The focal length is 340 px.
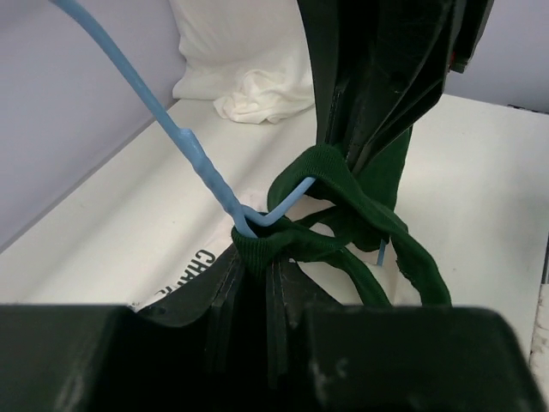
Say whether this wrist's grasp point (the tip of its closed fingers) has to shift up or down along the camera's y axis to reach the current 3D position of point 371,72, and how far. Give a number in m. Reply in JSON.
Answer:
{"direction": "up", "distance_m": 0.078}

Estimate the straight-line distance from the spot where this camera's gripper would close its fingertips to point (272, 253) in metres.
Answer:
0.035

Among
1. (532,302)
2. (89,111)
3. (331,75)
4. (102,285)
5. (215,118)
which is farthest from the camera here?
(215,118)

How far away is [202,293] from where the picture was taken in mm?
86

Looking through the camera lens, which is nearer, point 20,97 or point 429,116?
point 20,97

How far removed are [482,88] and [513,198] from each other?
285 millimetres

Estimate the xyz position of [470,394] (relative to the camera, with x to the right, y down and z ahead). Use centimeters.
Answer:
(1.7, 1.6, 2.9)

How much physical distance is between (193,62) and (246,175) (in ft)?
1.115

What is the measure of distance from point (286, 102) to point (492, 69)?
1.268ft

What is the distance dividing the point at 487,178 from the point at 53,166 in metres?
0.714

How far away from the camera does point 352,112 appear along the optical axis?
0.171m

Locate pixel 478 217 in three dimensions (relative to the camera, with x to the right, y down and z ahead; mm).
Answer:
(290, 9, 466)

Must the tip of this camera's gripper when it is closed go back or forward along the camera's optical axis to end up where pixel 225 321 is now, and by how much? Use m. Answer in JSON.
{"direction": "back", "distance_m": 0.069}

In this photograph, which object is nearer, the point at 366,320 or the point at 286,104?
the point at 366,320

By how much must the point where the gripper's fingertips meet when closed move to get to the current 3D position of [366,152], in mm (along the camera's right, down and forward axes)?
(57, -49, 30)

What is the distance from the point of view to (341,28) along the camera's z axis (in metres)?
0.136

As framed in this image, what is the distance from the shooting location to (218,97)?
2.289 feet

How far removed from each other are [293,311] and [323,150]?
10.5 cm

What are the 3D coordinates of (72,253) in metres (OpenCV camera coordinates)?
(-0.304, 0.065, 0.509)

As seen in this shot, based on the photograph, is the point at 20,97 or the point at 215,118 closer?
the point at 20,97

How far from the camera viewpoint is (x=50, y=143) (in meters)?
0.561

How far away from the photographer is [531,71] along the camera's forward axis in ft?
1.930

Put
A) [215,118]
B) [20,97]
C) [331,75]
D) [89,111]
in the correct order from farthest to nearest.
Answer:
[215,118] → [89,111] → [20,97] → [331,75]

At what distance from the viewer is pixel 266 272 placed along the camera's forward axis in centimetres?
10.9

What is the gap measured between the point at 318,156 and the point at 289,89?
20.35 inches

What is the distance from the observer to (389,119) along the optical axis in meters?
0.172

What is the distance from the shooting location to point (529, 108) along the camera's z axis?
2.059ft
